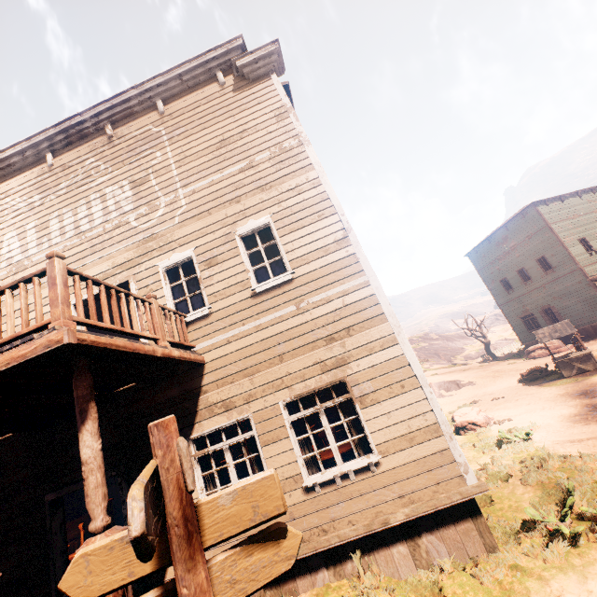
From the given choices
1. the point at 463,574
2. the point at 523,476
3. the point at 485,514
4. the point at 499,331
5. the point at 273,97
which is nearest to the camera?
the point at 463,574

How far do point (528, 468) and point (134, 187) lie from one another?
11.9m

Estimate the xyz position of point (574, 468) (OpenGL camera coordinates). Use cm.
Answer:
(552, -341, -598)

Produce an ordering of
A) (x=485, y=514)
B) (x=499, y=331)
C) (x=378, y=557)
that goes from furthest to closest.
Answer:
(x=499, y=331) → (x=485, y=514) → (x=378, y=557)

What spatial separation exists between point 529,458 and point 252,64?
496 inches

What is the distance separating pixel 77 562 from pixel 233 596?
95cm

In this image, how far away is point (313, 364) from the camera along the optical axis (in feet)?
19.4

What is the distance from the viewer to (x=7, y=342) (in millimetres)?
3586

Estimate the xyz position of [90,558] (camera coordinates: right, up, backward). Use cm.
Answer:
(-125, -156, -179)

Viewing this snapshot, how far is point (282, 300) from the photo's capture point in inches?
252

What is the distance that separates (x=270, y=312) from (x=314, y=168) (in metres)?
3.64

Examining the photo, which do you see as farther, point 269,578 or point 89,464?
point 89,464

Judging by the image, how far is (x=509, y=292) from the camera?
2811 cm

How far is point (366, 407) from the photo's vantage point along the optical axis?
5531mm

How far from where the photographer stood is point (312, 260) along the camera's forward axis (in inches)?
256

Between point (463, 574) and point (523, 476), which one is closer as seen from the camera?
point (463, 574)

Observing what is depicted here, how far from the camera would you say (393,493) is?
16.7 ft

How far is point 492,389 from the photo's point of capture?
59.0ft

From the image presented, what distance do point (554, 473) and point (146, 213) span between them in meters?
11.1

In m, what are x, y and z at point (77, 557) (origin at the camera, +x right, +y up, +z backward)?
(-1.32, -1.55, -1.79)

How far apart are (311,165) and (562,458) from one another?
8.81 m

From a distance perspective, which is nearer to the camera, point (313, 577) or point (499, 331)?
point (313, 577)

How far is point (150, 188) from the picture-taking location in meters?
7.92
